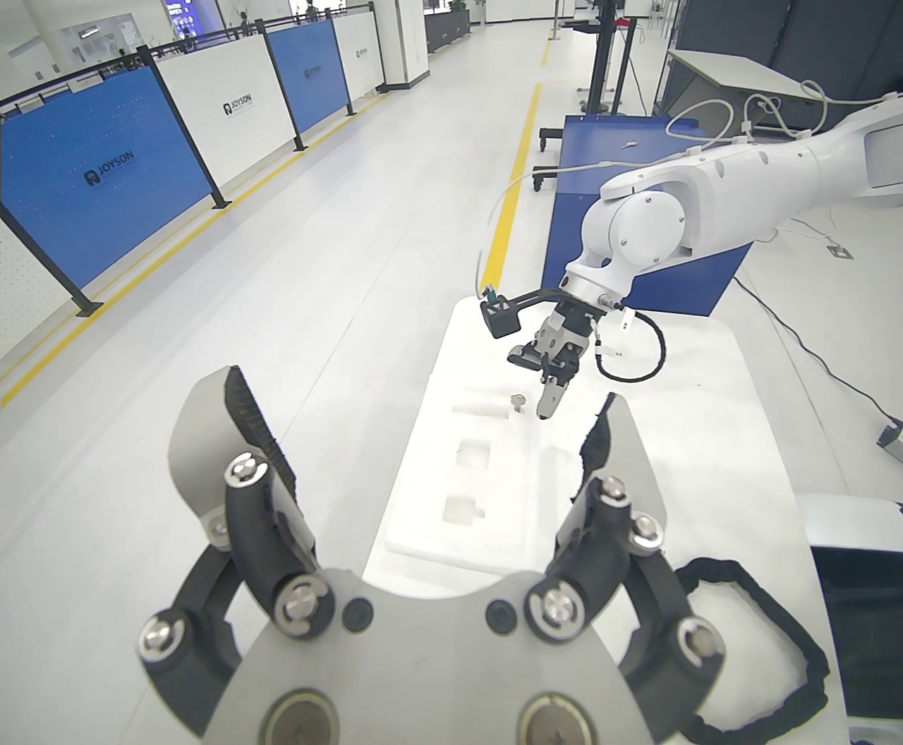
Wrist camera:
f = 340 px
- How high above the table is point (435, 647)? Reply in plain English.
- It's 442mm up.
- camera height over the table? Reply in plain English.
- It's 513mm up.
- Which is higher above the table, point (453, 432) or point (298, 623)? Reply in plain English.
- Point (298, 623) is higher.
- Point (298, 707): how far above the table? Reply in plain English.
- It's 445mm up.
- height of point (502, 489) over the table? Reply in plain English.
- Its height is 29mm.
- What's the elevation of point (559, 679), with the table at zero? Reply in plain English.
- Its height is 440mm.
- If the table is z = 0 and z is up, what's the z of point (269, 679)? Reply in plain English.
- It's 445mm up.
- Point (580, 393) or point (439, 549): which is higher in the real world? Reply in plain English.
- It's point (439, 549).
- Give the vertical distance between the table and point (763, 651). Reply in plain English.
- It's 0mm up.
